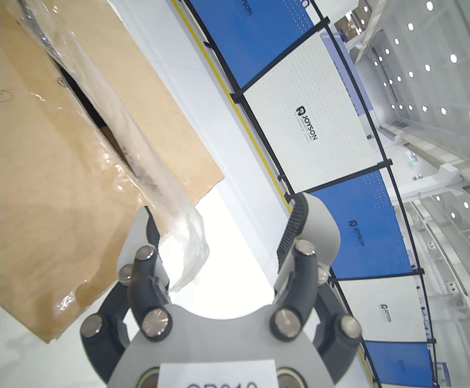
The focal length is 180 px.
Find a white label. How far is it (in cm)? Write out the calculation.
Location: (247, 373)
Edges: (158, 377), (276, 373)
Size in pixels = sqrt((276 - 158)**2 + (377 - 373)**2) = 118 px
True size ~ 3.1 cm
Distance = focal length * true size / size in pixels = 180 * 3.1 / 118 = 4.7 cm
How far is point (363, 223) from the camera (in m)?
2.11
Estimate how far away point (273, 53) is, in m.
1.85
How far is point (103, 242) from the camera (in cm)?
12.6
